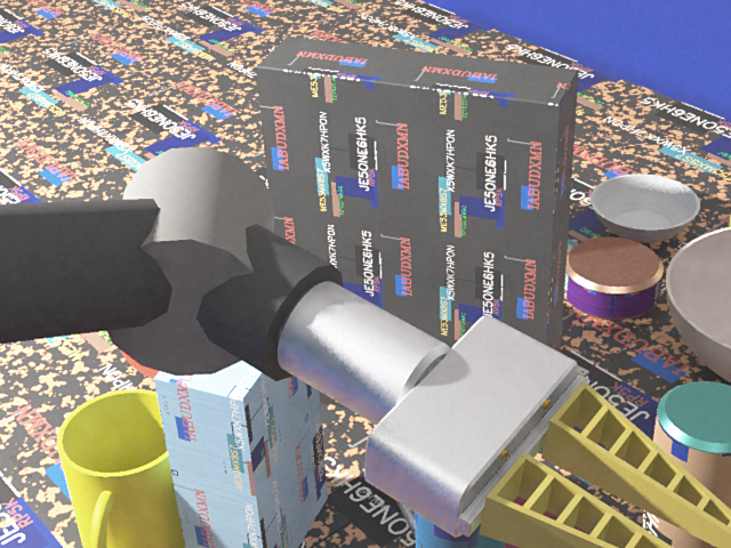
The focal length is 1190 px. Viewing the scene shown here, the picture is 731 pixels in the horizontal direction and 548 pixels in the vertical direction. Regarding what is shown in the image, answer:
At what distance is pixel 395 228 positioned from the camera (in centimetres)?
82.6

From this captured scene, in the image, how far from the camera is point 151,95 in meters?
1.426

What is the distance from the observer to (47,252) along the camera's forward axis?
19.22 inches

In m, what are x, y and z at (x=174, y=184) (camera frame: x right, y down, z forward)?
(-0.091, -0.042, 0.559)

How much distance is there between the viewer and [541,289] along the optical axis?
0.809m

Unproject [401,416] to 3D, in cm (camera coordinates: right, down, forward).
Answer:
(1.5, 5.8, 48.7)

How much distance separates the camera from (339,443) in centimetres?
91.0

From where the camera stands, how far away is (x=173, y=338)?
550 mm

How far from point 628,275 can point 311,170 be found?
1.091 ft

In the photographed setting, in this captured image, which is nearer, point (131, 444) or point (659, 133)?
point (131, 444)

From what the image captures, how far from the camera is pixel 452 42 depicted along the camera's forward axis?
1511mm

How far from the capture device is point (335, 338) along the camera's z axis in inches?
20.26

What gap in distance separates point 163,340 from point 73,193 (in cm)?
73.2

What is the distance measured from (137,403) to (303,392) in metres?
0.130

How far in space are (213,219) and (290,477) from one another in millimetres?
296

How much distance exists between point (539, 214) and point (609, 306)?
0.262m

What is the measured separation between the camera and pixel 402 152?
0.789 meters

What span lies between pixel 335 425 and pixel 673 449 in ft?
0.943

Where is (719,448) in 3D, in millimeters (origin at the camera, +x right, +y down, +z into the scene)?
(213, 105, 719)
